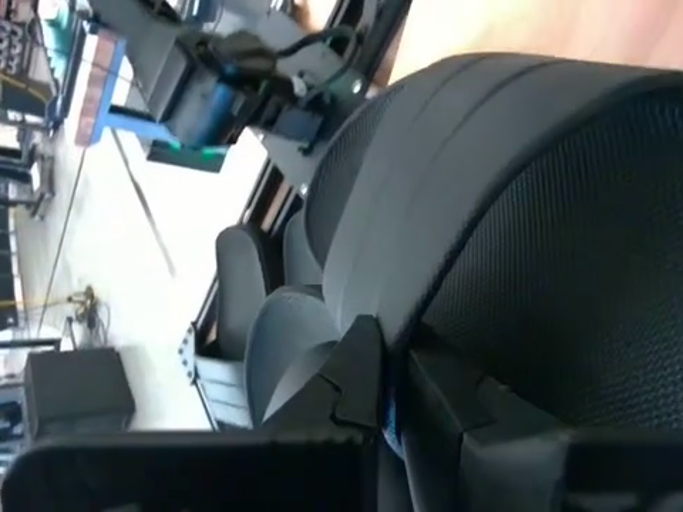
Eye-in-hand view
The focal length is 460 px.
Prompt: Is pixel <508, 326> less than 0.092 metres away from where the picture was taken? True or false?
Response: false

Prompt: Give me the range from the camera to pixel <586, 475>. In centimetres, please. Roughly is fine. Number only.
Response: 4

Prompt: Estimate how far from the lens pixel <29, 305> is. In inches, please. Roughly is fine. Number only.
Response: 175

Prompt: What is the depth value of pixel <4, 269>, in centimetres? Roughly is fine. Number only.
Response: 450

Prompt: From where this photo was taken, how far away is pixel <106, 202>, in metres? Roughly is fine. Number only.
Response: 3.80

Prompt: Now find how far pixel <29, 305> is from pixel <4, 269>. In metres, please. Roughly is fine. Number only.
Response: 0.43

